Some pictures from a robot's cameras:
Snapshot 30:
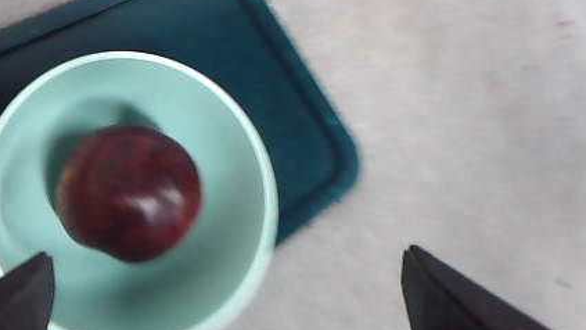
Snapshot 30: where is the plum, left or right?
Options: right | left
left

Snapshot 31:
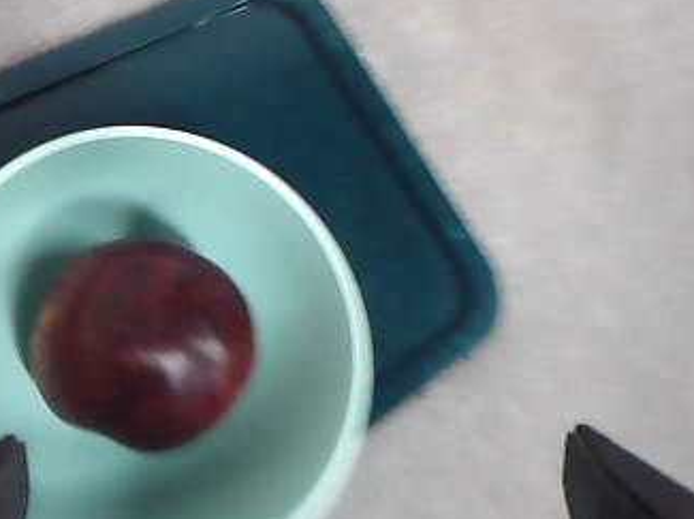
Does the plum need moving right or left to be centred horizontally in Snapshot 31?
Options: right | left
right

